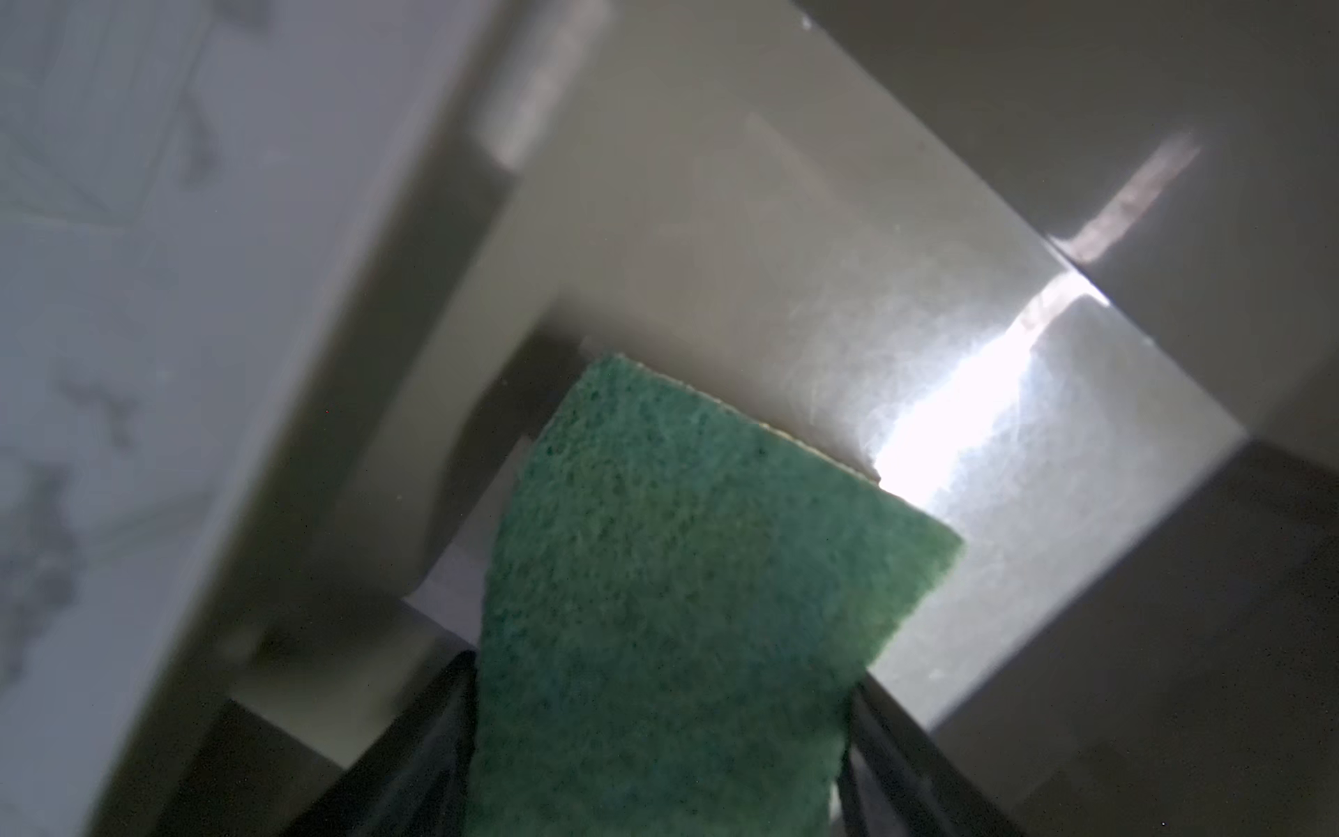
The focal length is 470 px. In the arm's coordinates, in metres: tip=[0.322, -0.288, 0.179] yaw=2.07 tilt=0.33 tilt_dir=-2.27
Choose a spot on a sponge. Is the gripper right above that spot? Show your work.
Sponge: pixel (689, 579)
Where the gripper would land: (658, 678)
Error right in the picture ~ 0.007 m
Error up in the picture ~ 0.028 m
Picture right, in the arm's axes = (cos(yaw), sin(yaw)) = (cos(2.07), sin(2.07)) = (-0.479, 0.878)
Picture up, in the arm's axes = (-sin(yaw), cos(yaw)) = (-0.878, -0.479)
Move = error right * picture right + error up * picture up = 0.007 * (-0.479, 0.878) + 0.028 * (-0.878, -0.479) = (-0.028, -0.007) m
New position = tip + move = (0.322, -0.288) + (-0.028, -0.007) = (0.294, -0.295) m
Length of the move = sqrt((-0.028)**2 + (-0.007)**2) = 0.029 m
Lined up (within 0.02 m)? 0.029 >= 0.02, so no
